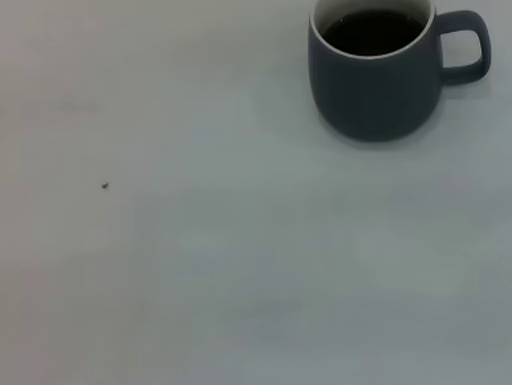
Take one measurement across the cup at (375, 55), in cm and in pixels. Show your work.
Actual size ≈ 10.5 cm
Edges: (315, 103), (434, 9)
Size in pixels = sqrt((434 - 315)^2 + (103 - 9)^2) = 152 px
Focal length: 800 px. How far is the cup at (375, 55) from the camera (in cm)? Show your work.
Depth = focal length * actual size / size in pixels = 800 * 10.5 / 152 = 55.3 cm
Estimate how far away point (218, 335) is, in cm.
51.4
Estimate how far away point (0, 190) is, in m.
0.573
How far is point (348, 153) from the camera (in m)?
0.577
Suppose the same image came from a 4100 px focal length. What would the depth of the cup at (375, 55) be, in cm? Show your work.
Depth = focal length * actual size / size in pixels = 4100 * 10.5 / 152 = 283.2 cm
